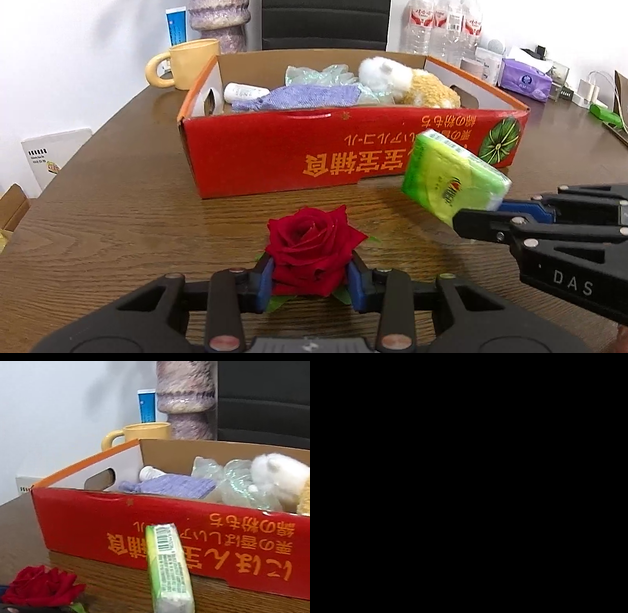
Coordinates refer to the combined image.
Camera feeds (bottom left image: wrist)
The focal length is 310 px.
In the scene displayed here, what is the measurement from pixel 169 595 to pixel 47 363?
1094 mm

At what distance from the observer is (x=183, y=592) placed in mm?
120

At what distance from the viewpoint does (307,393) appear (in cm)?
48.5

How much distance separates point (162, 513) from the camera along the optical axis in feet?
0.74

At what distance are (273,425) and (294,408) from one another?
55 millimetres

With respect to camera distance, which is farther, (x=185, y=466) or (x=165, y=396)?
(x=165, y=396)

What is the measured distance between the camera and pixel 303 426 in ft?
1.66

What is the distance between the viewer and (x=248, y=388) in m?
0.55

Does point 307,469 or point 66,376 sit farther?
point 66,376

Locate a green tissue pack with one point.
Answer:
[171, 581]

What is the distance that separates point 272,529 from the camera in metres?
0.19

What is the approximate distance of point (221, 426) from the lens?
60.6cm

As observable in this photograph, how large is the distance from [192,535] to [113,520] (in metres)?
0.07

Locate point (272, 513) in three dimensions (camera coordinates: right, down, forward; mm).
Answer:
(76, 16, 189)

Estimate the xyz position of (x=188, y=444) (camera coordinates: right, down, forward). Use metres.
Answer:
(0.047, -0.062, 0.443)

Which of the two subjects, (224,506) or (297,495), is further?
(297,495)

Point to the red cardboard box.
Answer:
(214, 555)

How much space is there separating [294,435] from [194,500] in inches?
15.64

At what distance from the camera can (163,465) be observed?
46.9 centimetres
